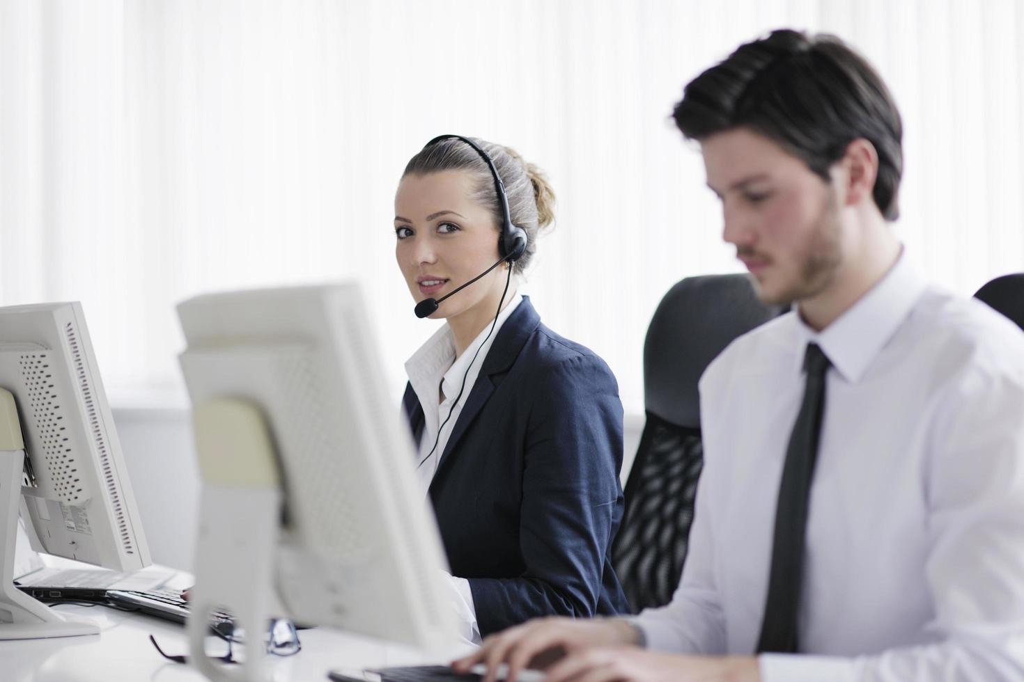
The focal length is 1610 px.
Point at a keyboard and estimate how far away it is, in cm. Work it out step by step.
Position in the image: (166, 607)
Endpoints: (106, 591), (233, 623)
Size in pixels = sqrt((233 - 106)**2 + (623 - 591)**2) = 131 px
Actual size ~ 16.3 cm
Distance from the camera = focal length * actual size / size in pixels = 1610 * 16.3 / 131 = 200.3 cm
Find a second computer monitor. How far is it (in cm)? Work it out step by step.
Position in the image: (316, 459)
Endpoints: (237, 294), (409, 643)
Size in pixels = sqrt((409 - 237)**2 + (643 - 294)**2) = 389 px
Actual size ~ 34.9 cm
Distance from the camera = focal length * actual size / size in pixels = 1610 * 34.9 / 389 = 144.4 cm
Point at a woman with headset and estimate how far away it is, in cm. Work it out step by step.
Position in the image: (505, 397)
Endpoints: (452, 135), (550, 614)
Size in pixels = sqrt((550 - 452)**2 + (614 - 135)**2) = 489 px
Actual size ~ 62.4 cm
Distance from the camera = focal length * actual size / size in pixels = 1610 * 62.4 / 489 = 205.4 cm
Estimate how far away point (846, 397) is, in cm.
155.6
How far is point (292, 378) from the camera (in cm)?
144.3
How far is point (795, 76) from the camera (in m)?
1.548
